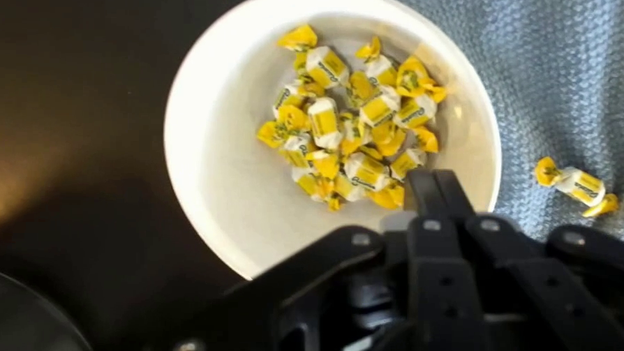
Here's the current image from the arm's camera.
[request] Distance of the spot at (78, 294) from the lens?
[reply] 43.5 cm, roughly.
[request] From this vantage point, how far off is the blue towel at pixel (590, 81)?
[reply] I'd estimate 25.2 cm.
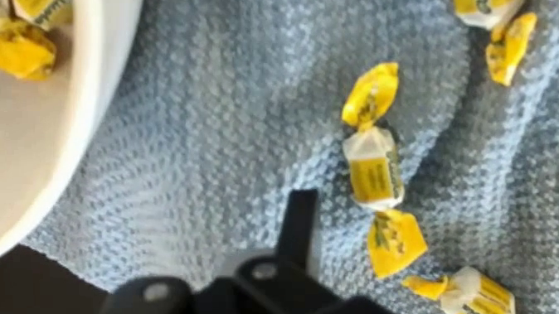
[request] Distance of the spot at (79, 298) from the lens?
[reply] 25.8 cm, roughly.
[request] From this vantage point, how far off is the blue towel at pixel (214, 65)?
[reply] I'd estimate 17.3 cm.
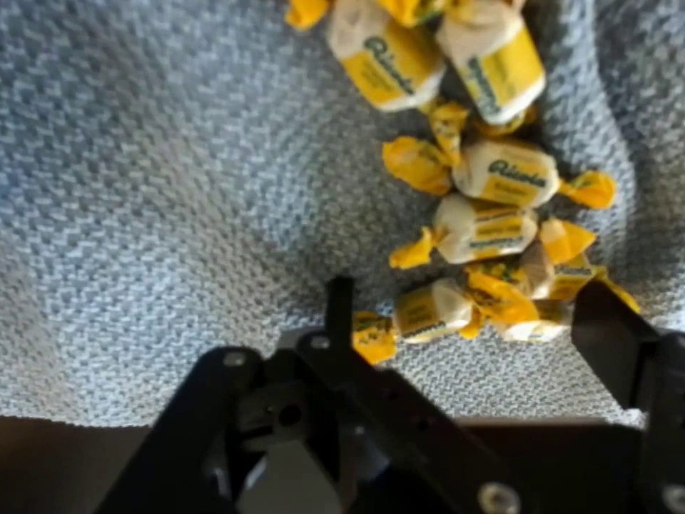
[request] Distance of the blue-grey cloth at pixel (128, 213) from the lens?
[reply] 13.3 cm, roughly.
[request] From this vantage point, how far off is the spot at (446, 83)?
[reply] I'd estimate 11.0 cm.
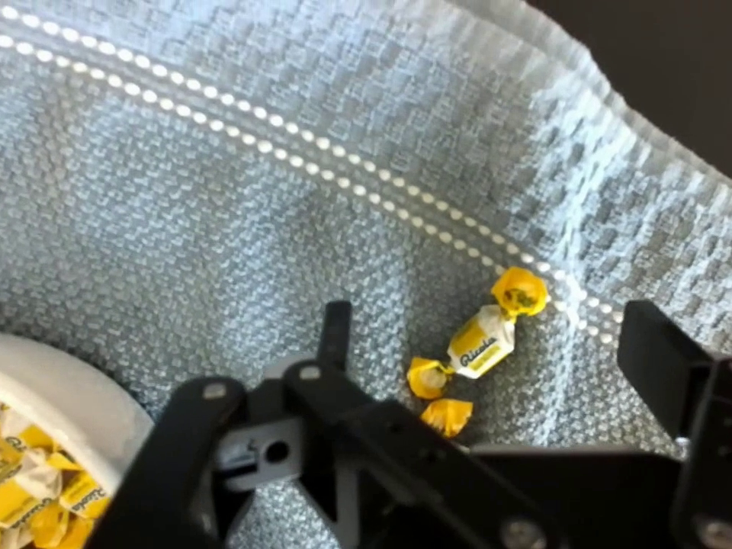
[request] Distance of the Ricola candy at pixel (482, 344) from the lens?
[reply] 17.9 cm, roughly.
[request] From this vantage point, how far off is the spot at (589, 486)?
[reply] I'd estimate 8.7 cm.
